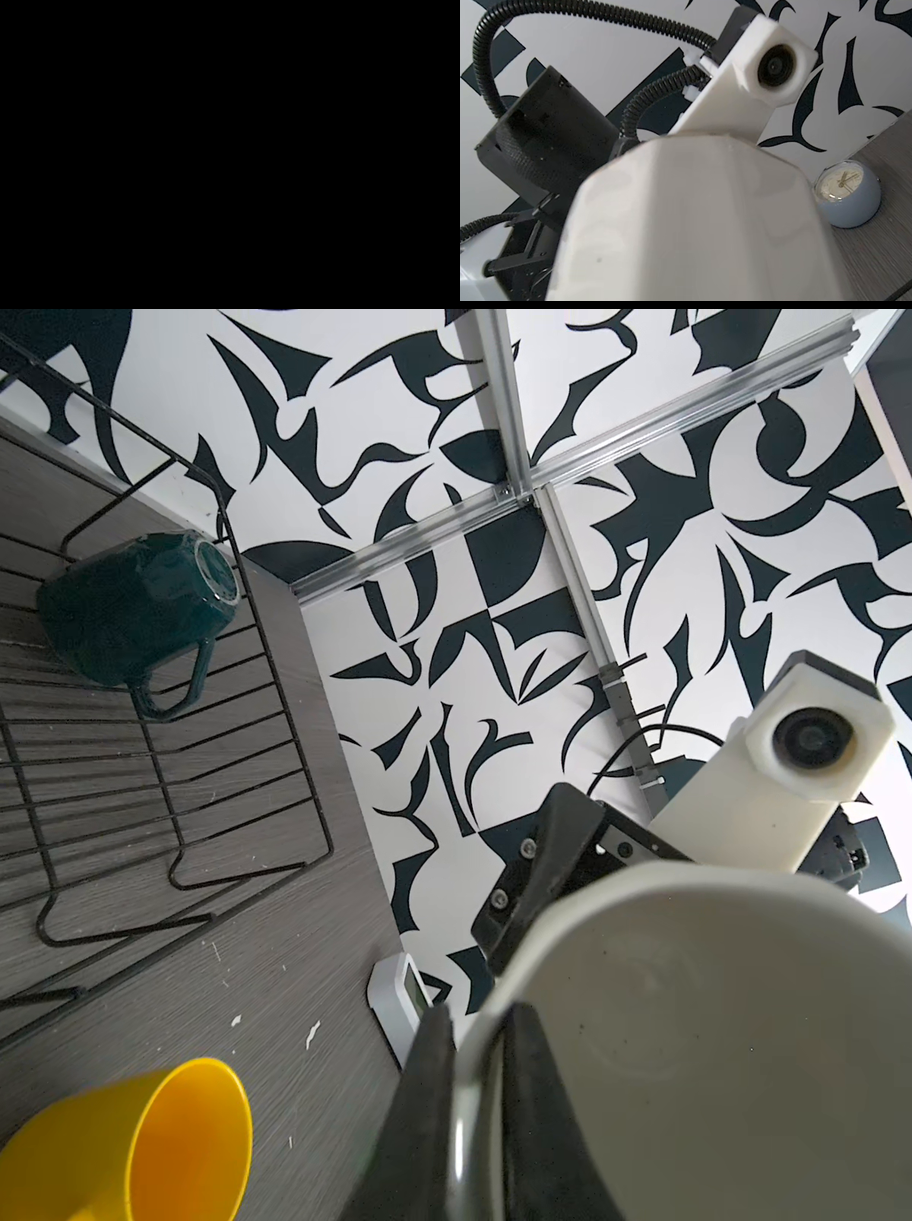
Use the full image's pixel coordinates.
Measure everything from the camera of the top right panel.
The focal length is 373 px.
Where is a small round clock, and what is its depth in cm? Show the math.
Pixel: (847, 193)
Edge pixels: (840, 161), (857, 227)
Size in the image = sqrt((857 - 840)^2 + (227 - 161)^2) = 68 px
Actual size ≈ 8.9 cm
Distance = focal length * actual size / size in the image = 373 * 8.9 / 68 = 48.8 cm
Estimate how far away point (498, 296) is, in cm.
25.2
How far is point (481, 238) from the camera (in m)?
0.27
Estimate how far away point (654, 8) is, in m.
0.53
